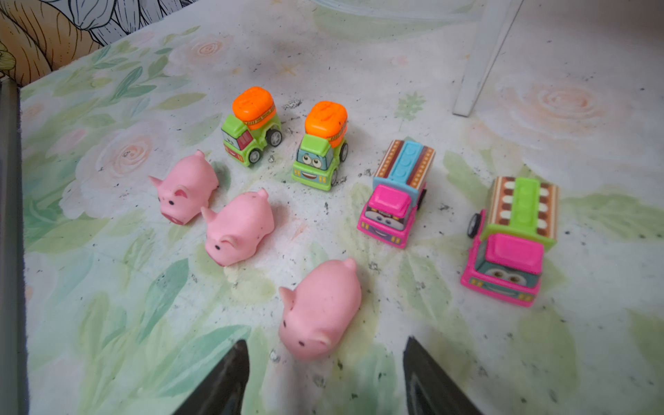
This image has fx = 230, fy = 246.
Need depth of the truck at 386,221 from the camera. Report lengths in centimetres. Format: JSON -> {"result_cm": 13}
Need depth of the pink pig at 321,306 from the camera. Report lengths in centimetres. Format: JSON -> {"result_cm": 11}
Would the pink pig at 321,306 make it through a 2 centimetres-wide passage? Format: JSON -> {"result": false}
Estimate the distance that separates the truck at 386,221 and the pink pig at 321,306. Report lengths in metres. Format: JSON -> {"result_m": 0.05}
